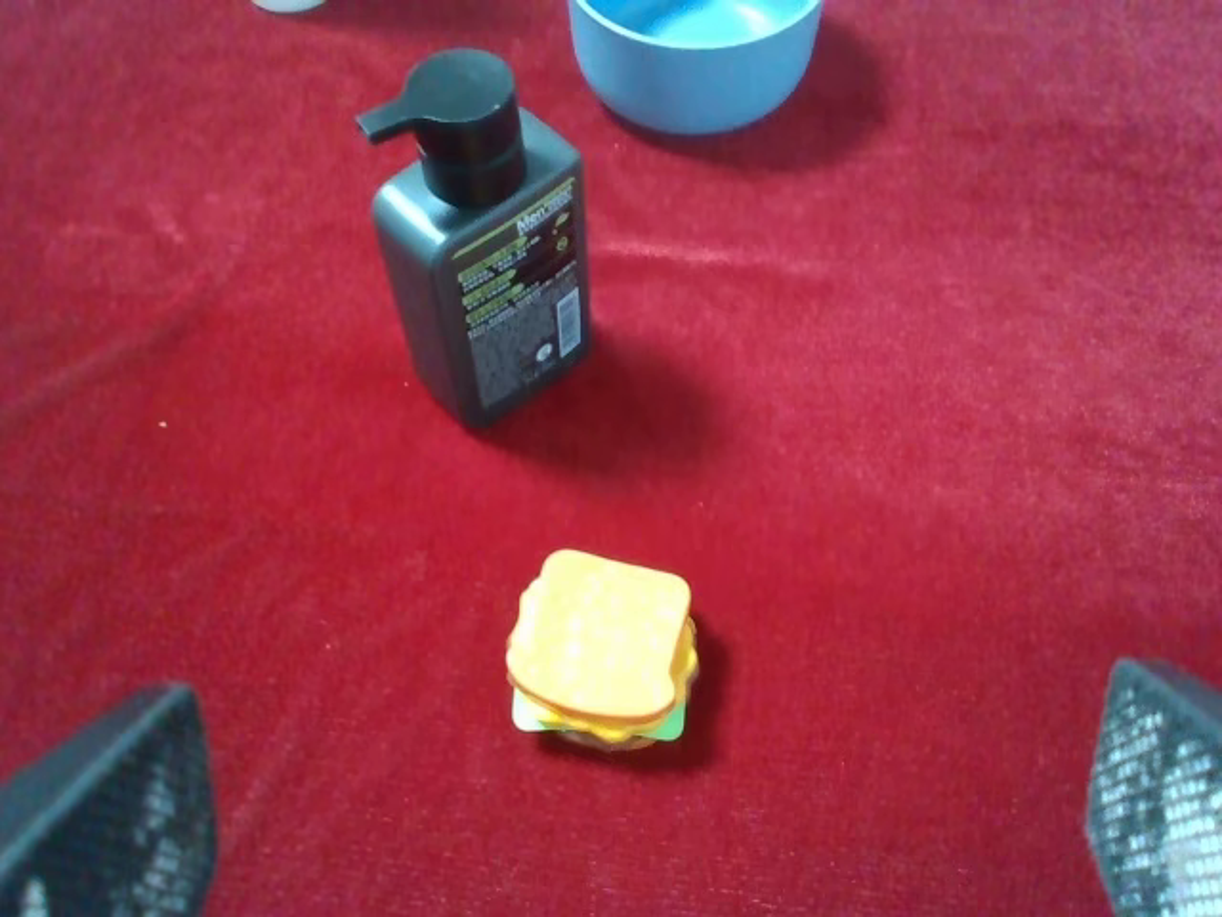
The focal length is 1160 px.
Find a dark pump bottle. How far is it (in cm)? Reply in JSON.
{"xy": [478, 268], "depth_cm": 35.2}
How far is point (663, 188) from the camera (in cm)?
48.4
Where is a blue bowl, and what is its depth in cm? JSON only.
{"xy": [699, 58], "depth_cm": 45.4}
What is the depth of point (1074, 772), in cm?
34.9
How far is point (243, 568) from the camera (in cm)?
38.7
